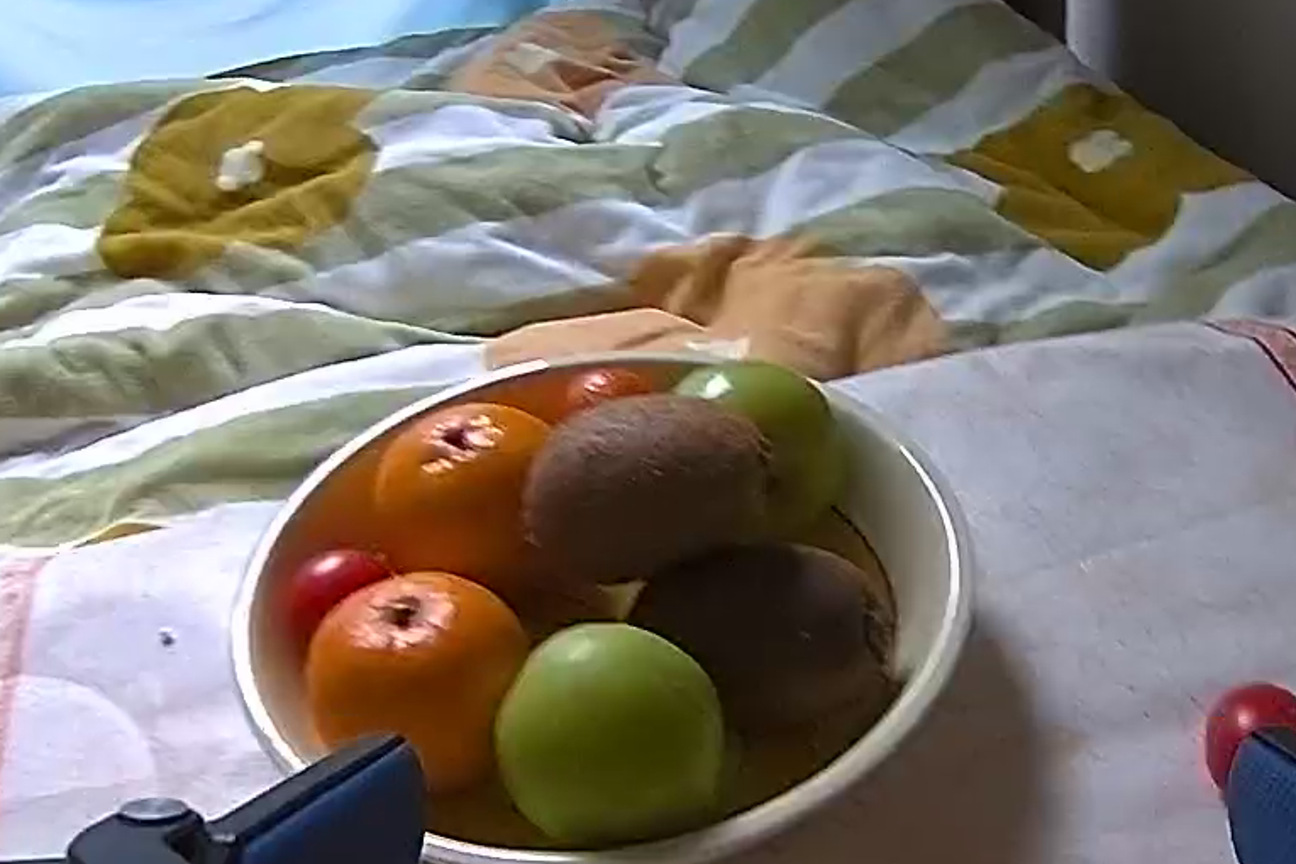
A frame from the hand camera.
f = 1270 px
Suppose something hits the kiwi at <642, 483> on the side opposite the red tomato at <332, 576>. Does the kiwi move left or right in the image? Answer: left
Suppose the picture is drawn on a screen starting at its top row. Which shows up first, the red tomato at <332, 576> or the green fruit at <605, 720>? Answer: the red tomato
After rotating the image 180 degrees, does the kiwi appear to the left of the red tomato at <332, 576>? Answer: yes
